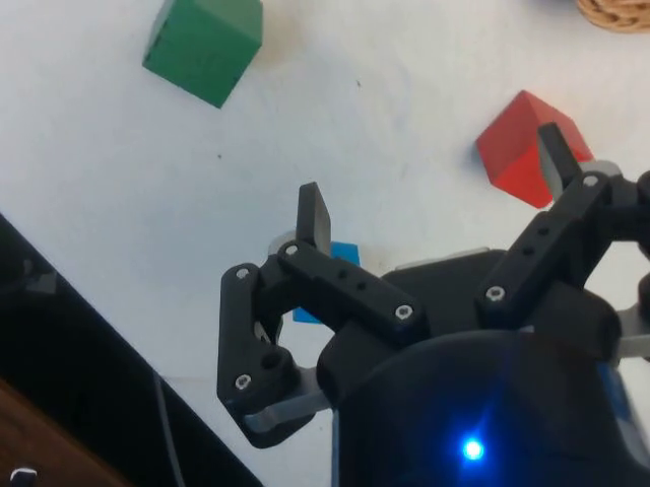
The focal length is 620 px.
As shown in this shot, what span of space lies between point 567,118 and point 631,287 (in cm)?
22.3

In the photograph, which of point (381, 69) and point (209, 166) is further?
point (209, 166)

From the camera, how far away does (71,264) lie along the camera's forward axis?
519 mm

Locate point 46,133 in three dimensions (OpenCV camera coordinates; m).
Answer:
(-0.192, -0.083, 0.426)

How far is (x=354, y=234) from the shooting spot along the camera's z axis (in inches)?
20.04

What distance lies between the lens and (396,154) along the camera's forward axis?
452 millimetres

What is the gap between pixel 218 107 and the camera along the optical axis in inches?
14.22

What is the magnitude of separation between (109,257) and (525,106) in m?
0.344

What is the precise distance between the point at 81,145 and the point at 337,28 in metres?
0.196

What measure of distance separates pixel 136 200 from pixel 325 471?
0.507m

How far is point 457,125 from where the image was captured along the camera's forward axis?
1.432 feet

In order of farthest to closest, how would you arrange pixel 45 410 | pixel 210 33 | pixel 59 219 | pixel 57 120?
pixel 45 410 > pixel 59 219 > pixel 57 120 > pixel 210 33

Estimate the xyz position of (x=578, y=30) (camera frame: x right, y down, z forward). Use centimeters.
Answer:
(15.7, -14.0, 39.0)

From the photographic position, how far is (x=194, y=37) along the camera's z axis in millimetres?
327

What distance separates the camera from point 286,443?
76.7cm

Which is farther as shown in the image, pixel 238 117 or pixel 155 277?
pixel 155 277

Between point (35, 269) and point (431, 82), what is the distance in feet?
4.845

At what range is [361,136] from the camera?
1.440 ft

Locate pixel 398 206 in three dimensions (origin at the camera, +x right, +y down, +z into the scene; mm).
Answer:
(57, -38, 489)

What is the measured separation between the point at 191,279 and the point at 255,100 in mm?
190

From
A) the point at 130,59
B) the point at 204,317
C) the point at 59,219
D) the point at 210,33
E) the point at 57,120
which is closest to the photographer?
the point at 210,33

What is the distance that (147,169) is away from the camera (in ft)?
1.480

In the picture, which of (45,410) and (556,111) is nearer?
(556,111)
